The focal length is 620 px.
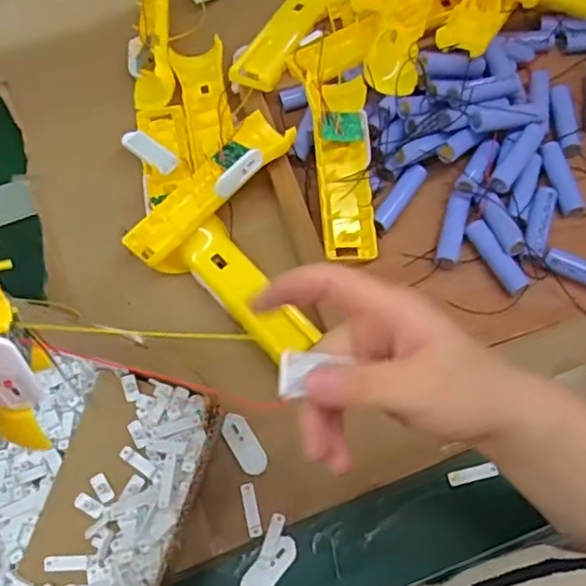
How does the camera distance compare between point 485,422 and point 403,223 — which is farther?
point 403,223

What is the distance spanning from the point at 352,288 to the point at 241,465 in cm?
23.0

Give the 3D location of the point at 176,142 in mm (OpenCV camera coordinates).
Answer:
(-106, -137, 562)

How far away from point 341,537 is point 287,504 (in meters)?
0.046

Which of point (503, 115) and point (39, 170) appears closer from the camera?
point (503, 115)

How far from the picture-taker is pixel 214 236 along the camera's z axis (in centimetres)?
50.8

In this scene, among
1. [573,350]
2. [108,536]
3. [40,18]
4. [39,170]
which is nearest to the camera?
[108,536]

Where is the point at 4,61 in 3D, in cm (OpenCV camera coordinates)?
(-29.3, -23.5, 62.8)

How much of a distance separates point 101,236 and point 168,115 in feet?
0.422

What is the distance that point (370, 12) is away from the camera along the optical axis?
0.550 metres

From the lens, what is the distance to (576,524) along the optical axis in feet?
1.151

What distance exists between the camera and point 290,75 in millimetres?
564

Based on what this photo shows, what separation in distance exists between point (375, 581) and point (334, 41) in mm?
451

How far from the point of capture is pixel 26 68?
2.054 feet

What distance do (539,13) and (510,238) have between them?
0.752 feet

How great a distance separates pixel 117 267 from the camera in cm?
54.4

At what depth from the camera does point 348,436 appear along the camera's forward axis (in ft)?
1.531

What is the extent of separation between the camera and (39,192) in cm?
56.7

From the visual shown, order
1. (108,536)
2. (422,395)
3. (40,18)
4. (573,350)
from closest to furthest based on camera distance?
(422,395), (108,536), (573,350), (40,18)

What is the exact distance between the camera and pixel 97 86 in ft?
2.007

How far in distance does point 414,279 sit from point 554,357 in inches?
4.89

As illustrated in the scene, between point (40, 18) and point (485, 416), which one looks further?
point (40, 18)

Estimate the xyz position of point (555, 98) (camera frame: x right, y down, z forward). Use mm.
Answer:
(231, -171, 543)
